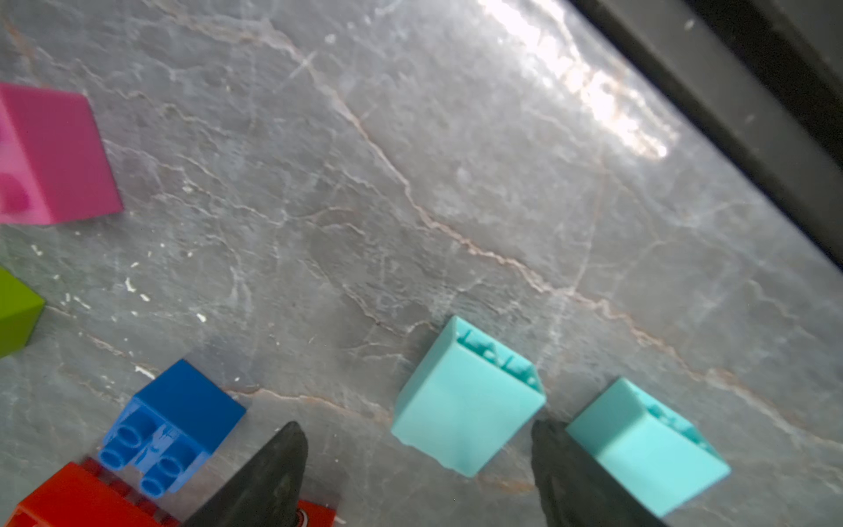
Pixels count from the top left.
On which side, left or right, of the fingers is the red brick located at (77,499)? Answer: Left, as far as I can tell.
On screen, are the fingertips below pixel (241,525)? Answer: No.
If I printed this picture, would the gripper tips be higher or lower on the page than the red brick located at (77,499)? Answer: The gripper tips are higher in the picture.
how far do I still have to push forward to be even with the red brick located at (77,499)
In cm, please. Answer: Close to 1.2 cm.
